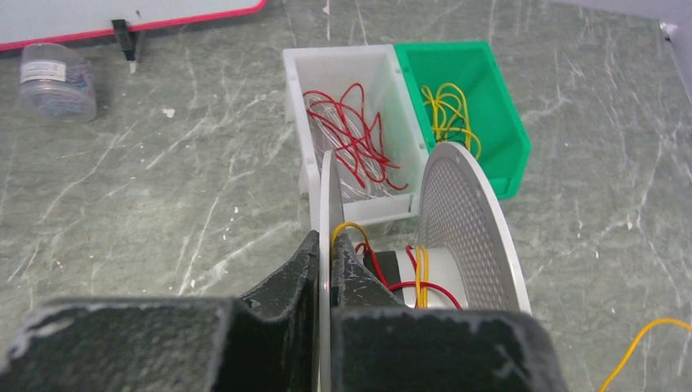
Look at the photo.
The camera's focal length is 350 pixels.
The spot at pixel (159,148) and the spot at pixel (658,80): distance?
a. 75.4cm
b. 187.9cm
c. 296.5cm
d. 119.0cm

a

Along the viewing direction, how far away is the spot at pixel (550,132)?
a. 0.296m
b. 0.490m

b

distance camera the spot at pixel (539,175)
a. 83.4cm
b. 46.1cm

b

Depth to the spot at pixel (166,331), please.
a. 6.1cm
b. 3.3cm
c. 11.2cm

b

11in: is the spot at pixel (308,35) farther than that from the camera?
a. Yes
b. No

a

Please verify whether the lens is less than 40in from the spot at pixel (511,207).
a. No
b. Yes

b

